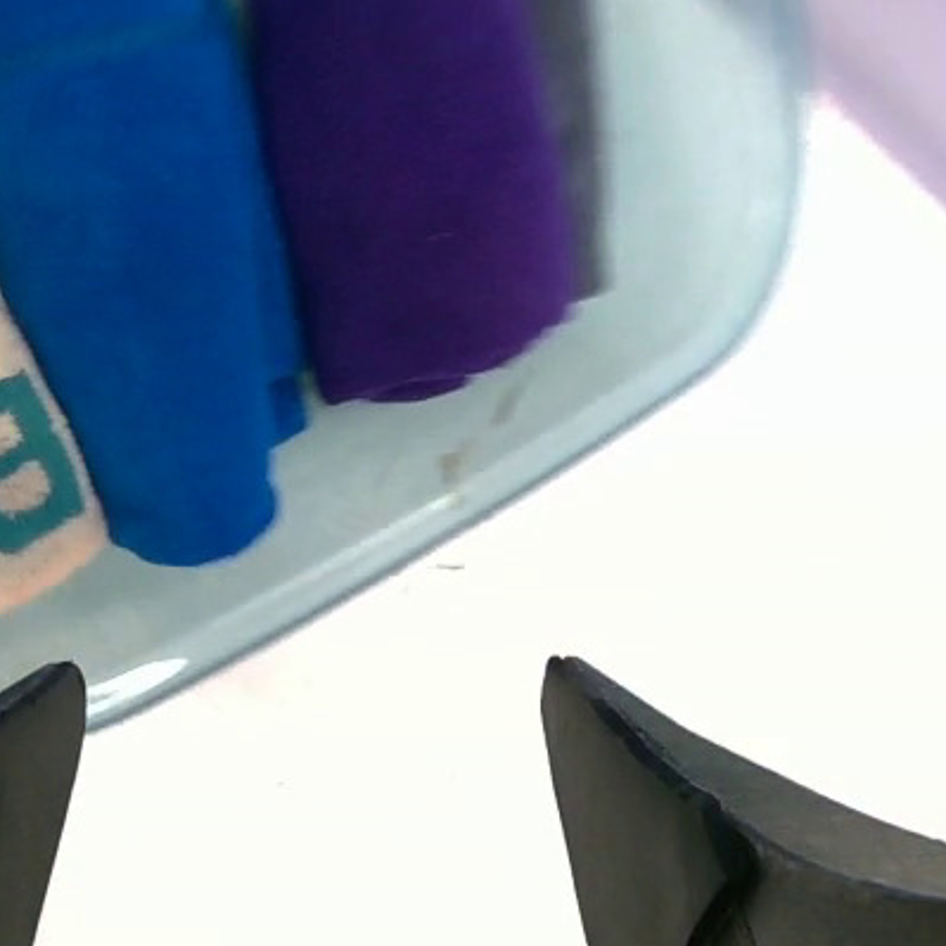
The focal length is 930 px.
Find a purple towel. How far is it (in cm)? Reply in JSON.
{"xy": [406, 119], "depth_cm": 26.4}
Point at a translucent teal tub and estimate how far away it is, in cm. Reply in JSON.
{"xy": [700, 36], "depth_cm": 37.3}
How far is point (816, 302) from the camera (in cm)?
43.1
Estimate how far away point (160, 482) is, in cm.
25.0
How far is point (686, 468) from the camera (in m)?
0.41
